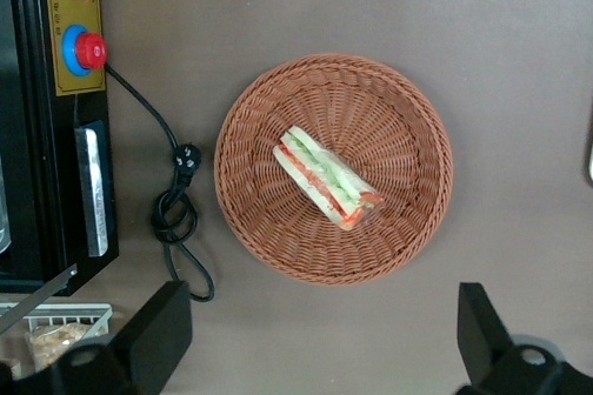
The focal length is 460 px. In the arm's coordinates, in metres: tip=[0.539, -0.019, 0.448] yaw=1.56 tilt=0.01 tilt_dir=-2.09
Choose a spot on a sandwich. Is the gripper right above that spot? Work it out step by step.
Sandwich: at (327, 178)
Where the gripper would land: (354, 130)
Offset right in the picture: about -0.030 m
Offset up in the picture: about -0.043 m
Picture right, in the arm's axes = (cos(yaw), sin(yaw)) = (cos(1.56), sin(1.56)) = (0.011, 1.000)
Picture up, in the arm's axes = (-sin(yaw), cos(yaw)) = (-1.000, 0.011)
Move = offset right * picture right + offset up * picture up = -0.030 * (0.011, 1.000) + (-0.043) * (-1.000, 0.011) = (0.043, -0.030) m
New position = tip + move = (0.539, -0.019) + (0.043, -0.030) = (0.582, -0.049) m
Distance to move = sqrt(0.043^2 + (-0.030)^2) = 0.052 m
Lined up (within 0.02 m)? 0.052 >= 0.02, so no
